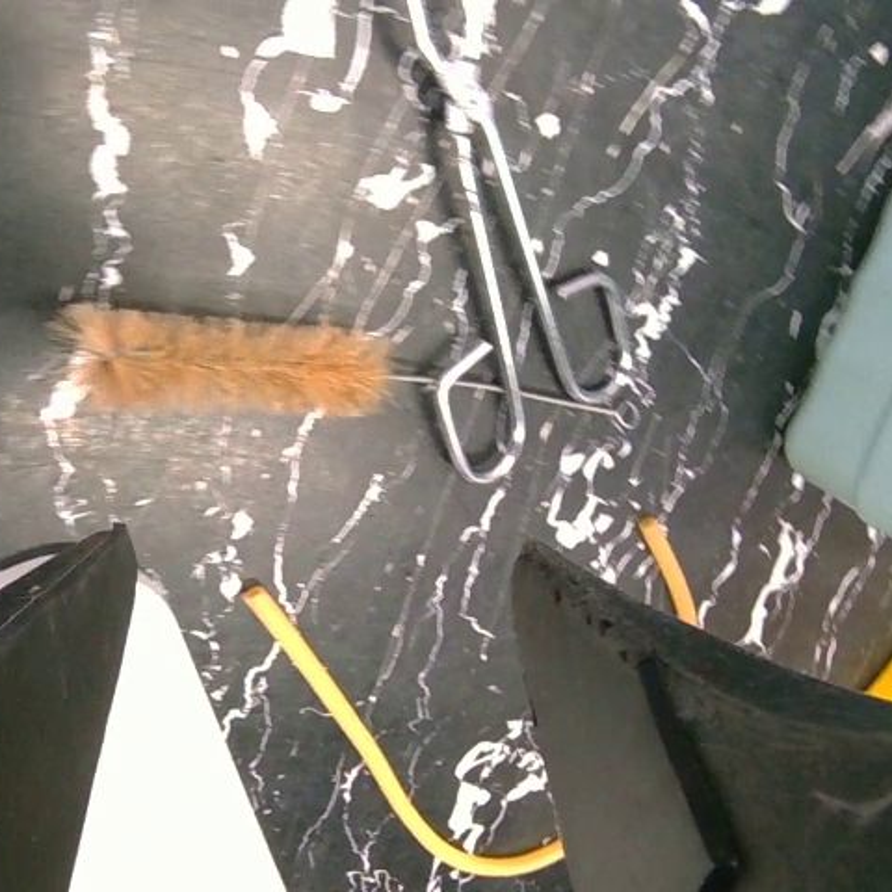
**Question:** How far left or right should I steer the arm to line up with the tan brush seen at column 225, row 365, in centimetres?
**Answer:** left by 2.4 cm

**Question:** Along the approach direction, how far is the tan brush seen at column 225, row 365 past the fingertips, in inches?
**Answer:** 2.7 in

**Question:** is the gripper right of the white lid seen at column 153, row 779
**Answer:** yes

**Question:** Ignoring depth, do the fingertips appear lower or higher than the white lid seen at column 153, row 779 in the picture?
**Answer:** higher

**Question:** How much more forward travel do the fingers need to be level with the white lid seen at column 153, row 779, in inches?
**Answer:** 0.2 in

